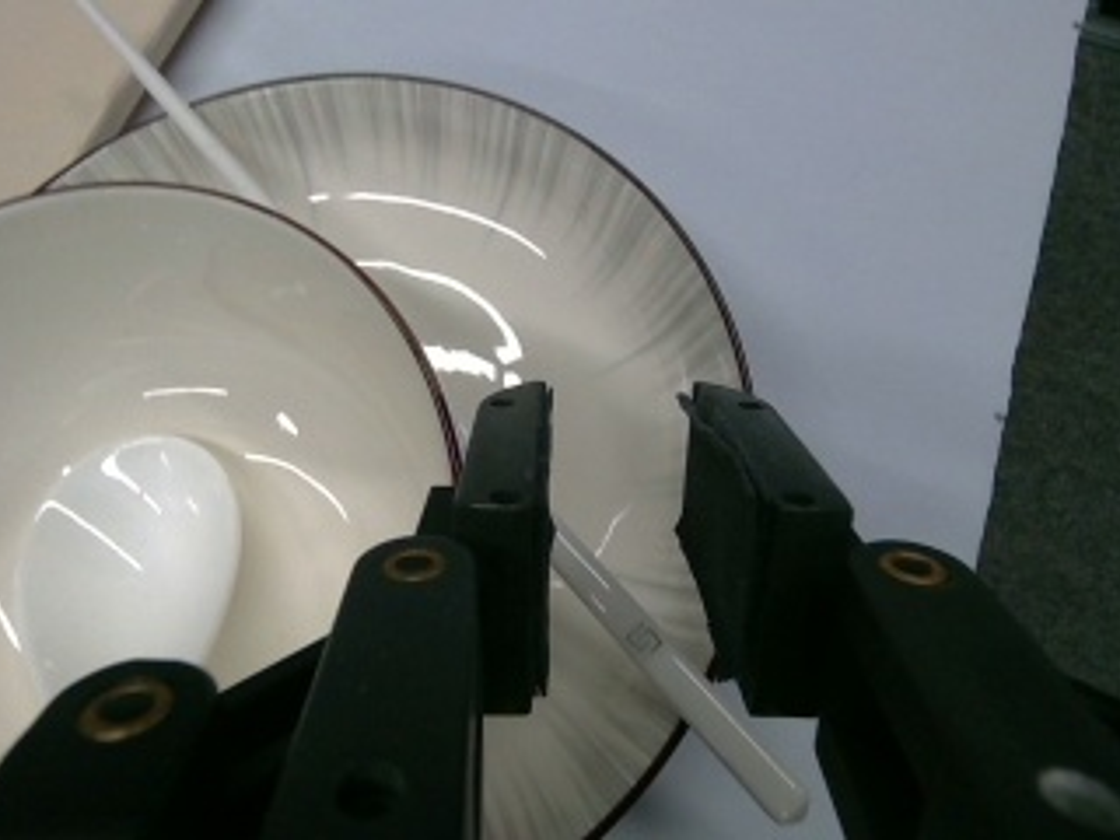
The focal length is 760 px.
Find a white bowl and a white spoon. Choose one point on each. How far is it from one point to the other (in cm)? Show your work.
White bowl: at (106, 316), depth ~ 13.5 cm
White spoon: at (127, 568), depth ~ 14.3 cm
Difference across the image ~ 4.7 cm
Depth difference = 14.3 - 13.5 = 0.8 cm
Distance = sqrt(difference across the image**2 + depth difference**2) = sqrt(4.7**2 + 0.8**2) = 4.8 cm
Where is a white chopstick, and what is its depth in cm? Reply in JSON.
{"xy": [628, 621], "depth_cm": 14.2}
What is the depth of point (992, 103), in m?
0.21
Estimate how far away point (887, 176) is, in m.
0.20
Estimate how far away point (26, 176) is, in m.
0.21
